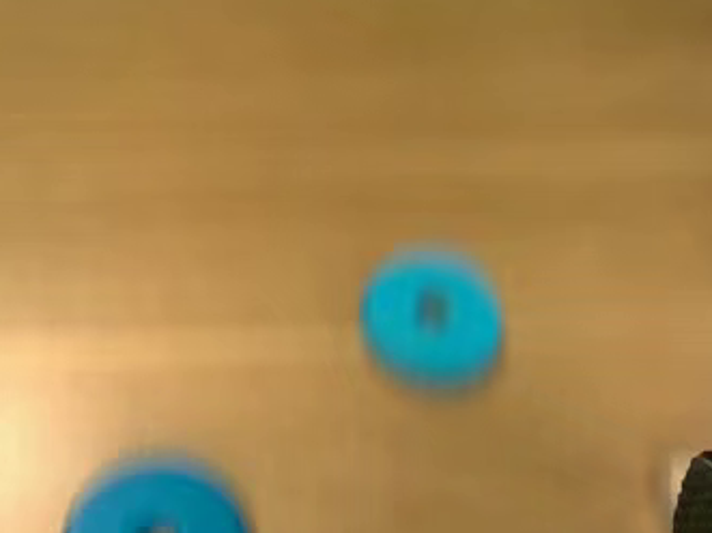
[request] How far from the camera would you say point x=530, y=342 is? Report lengths in mm. Digits only.
[reply] 386
[request] How far off is point x=682, y=409 from whoever took this picture? Report lengths in mm. Digits only.
[reply] 378
[request] How far away does point x=693, y=228 sit from the point where this was shot? Report lengths in mm. Digits only.
[reply] 438
[request] Of point x=162, y=321 and point x=515, y=155, which sits deeper in the scene?
[reply] point x=515, y=155
[request] Distance of point x=315, y=29 from camera < 940 mm? (yes/no)
[reply] Yes
[request] Depth reading at point x=246, y=185? Report lengths in mm. Digits only.
[reply] 412
